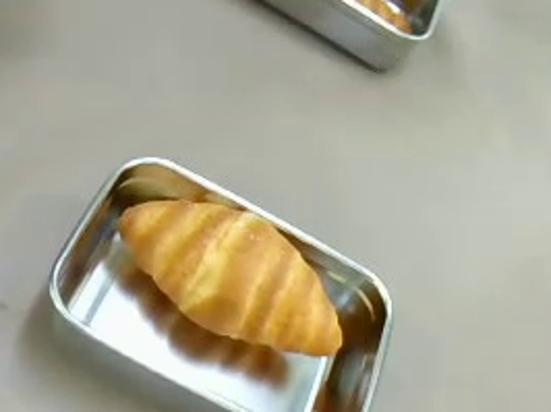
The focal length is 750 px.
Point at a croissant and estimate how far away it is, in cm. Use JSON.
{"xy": [233, 274], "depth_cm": 42.0}
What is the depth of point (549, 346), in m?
0.547
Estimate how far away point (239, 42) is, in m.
0.601
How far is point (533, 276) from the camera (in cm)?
58.1
